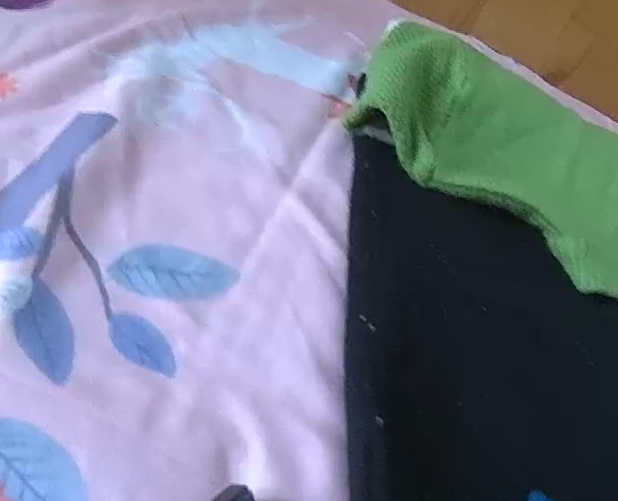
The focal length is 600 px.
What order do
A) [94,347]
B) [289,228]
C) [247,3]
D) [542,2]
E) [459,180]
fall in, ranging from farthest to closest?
[542,2], [247,3], [459,180], [289,228], [94,347]

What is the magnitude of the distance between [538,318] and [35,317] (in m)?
0.202

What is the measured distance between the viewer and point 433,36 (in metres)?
0.334

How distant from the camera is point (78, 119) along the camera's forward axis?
0.818 ft

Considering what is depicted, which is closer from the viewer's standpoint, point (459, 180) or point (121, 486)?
point (121, 486)

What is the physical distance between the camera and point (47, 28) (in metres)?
0.298

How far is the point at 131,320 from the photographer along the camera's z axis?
18.8 cm

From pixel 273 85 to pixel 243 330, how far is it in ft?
0.575

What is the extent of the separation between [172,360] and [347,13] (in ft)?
1.296

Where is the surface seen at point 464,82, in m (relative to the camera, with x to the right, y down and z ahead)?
(0.083, -0.096, 0.321)

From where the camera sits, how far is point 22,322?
17.3cm

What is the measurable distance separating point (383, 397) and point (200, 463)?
6.6cm

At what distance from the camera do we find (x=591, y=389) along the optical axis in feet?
0.765

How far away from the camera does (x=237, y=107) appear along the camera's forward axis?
0.298 m

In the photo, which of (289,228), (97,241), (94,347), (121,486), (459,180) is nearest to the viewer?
(121,486)

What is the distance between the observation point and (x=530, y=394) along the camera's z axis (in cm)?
21.9

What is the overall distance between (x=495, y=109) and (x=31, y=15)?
0.883ft

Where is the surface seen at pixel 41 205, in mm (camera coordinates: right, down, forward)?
(-98, -19, 208)

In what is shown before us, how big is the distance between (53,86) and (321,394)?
19.0cm

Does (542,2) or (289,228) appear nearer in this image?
(289,228)

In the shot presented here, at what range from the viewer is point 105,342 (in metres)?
0.179

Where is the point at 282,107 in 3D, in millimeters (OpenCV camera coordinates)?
(-15, -75, 312)

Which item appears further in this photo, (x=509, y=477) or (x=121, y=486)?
(x=509, y=477)
